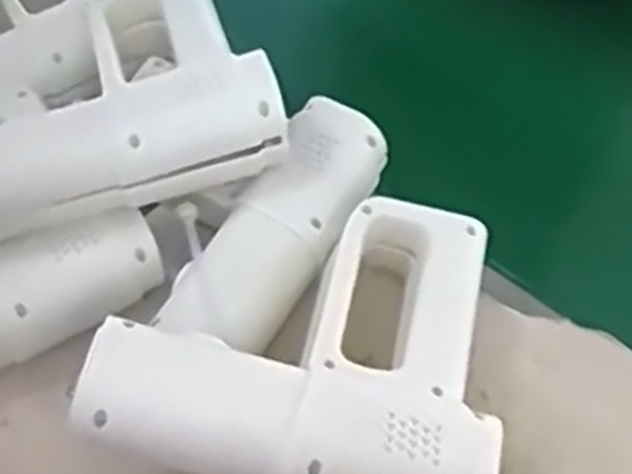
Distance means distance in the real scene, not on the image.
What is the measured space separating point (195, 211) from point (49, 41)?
185mm

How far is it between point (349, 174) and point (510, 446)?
0.190 metres

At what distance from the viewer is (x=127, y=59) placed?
0.638m

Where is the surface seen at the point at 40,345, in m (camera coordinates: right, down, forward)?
(-0.168, 0.067, 0.534)

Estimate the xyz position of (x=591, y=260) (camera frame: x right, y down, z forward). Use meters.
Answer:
(0.318, 0.026, 1.060)

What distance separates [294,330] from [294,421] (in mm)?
109

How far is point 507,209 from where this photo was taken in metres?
1.081

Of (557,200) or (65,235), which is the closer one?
(65,235)

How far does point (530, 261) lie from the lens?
1.087 meters

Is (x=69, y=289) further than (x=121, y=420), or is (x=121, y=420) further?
(x=69, y=289)

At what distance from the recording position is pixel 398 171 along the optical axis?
3.611 feet

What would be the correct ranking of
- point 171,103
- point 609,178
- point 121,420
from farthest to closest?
point 609,178, point 171,103, point 121,420

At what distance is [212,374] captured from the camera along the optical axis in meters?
0.447

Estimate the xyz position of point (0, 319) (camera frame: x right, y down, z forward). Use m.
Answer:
(-0.185, 0.049, 0.512)

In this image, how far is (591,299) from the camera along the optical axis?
1.071 meters

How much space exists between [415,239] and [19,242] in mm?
238

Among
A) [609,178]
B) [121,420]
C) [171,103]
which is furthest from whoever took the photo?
[609,178]

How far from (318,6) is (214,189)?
58.6 cm

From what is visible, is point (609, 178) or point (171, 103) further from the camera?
point (609, 178)

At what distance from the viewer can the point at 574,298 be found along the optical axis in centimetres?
107.8

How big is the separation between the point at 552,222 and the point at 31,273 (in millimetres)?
708

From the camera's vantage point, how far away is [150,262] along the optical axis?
0.540 metres

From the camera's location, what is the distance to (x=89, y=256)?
524 millimetres
